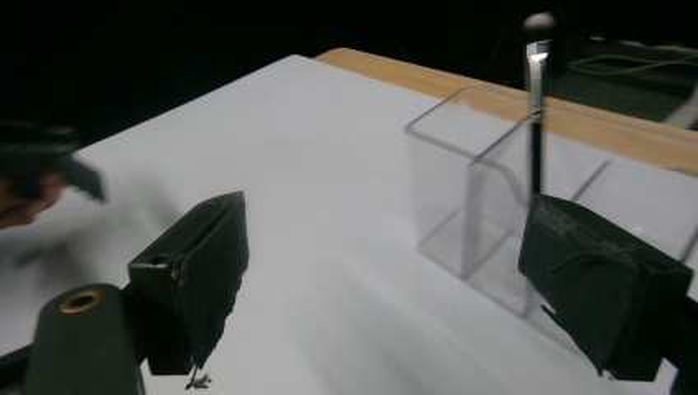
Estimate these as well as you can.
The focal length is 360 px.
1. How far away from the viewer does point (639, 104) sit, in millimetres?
1384
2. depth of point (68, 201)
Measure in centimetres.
39.2
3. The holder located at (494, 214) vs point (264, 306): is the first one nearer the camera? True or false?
True.
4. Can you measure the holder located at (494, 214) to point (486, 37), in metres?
1.415
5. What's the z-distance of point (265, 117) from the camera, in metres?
0.458
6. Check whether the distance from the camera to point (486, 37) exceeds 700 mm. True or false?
True.
